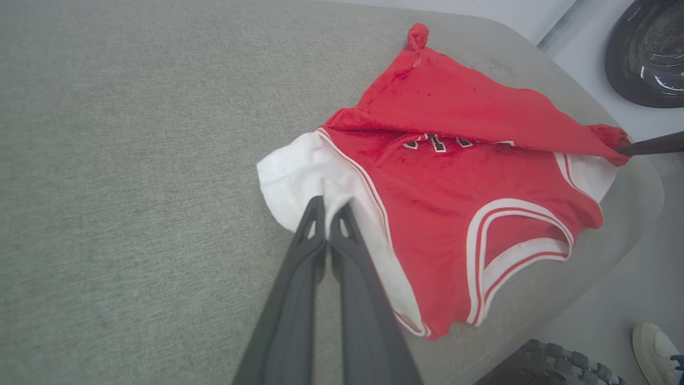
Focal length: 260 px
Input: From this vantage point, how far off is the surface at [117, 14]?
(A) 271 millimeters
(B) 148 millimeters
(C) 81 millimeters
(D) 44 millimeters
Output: A
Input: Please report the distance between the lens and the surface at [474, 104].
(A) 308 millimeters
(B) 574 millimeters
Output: A
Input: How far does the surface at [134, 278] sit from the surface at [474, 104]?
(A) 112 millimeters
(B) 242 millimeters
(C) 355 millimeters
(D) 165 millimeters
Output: C
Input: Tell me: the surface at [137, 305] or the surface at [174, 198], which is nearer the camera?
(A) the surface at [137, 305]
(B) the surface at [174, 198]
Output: A
